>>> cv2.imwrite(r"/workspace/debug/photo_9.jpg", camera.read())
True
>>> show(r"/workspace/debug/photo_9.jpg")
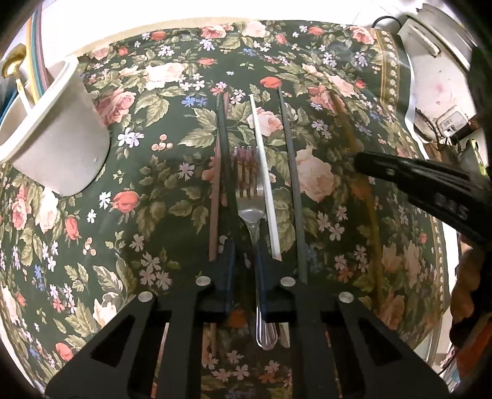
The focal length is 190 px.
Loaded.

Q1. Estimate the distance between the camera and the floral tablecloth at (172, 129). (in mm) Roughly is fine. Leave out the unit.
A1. 155

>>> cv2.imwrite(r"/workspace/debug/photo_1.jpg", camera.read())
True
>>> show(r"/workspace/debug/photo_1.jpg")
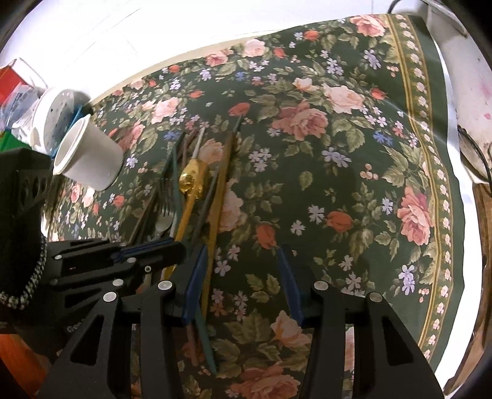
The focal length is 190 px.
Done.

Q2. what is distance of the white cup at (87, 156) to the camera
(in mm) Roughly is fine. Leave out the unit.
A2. 186

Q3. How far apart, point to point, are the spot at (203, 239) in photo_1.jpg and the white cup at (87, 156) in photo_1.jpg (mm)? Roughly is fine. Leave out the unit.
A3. 194

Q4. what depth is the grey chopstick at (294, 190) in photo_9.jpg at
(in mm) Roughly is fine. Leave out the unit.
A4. 155

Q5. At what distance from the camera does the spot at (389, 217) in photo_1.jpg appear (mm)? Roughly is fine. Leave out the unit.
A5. 134

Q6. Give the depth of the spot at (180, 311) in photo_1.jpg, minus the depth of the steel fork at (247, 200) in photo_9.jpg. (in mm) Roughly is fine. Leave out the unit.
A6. -78

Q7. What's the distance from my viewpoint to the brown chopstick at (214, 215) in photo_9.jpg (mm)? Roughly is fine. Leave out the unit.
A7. 139

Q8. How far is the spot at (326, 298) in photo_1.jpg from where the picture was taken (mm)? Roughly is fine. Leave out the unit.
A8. 64

